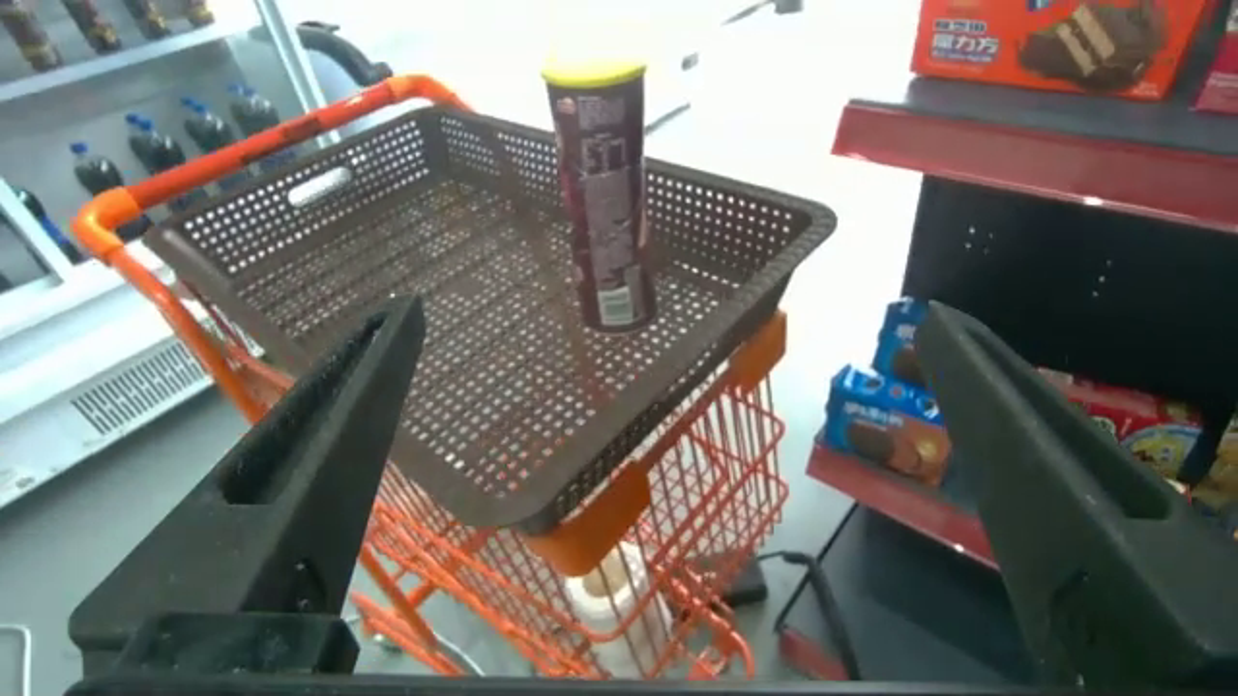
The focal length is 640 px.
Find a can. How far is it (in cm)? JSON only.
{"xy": [594, 89], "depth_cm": 37.6}
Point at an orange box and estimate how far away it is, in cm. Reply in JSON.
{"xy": [1097, 47], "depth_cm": 45.2}
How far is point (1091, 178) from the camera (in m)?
0.431
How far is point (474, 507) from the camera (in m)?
0.337
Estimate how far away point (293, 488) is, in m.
0.080
